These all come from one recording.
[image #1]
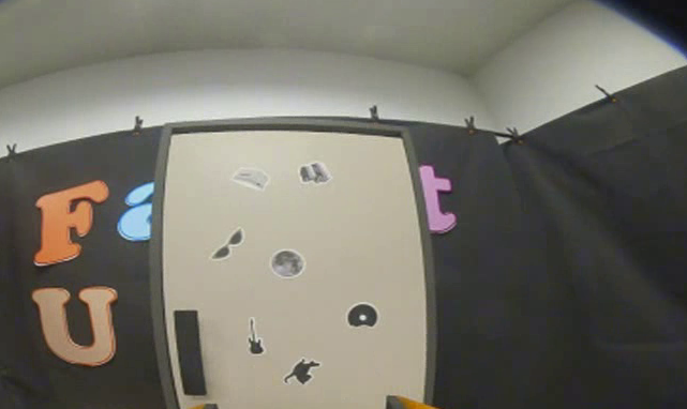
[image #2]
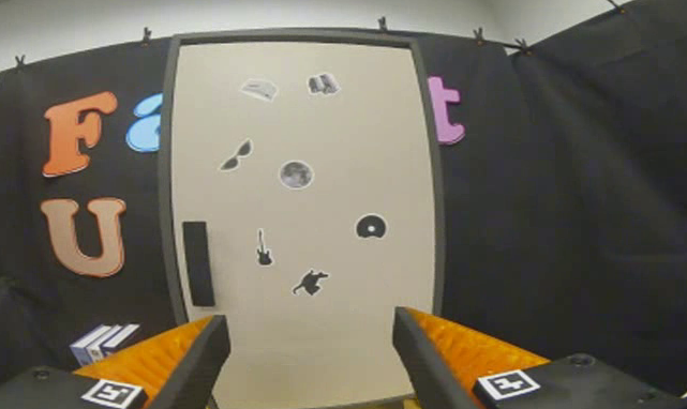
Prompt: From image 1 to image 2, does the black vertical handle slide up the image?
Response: yes

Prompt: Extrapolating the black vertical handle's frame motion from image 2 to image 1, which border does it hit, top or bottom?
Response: bottom

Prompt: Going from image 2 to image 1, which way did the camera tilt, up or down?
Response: up

